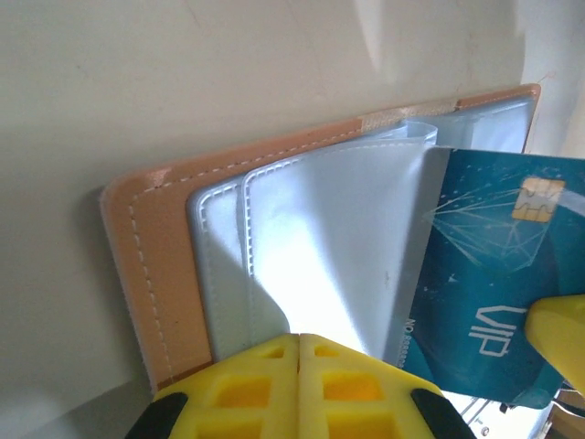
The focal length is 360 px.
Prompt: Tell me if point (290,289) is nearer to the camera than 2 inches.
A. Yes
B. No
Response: B

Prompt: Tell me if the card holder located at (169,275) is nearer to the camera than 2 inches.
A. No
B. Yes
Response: A

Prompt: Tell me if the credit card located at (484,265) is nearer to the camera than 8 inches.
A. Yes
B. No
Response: A

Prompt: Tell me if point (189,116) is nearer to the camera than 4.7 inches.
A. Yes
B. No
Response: A

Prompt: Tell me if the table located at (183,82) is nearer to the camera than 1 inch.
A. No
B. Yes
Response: A

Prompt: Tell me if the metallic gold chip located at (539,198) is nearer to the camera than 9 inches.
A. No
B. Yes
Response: B

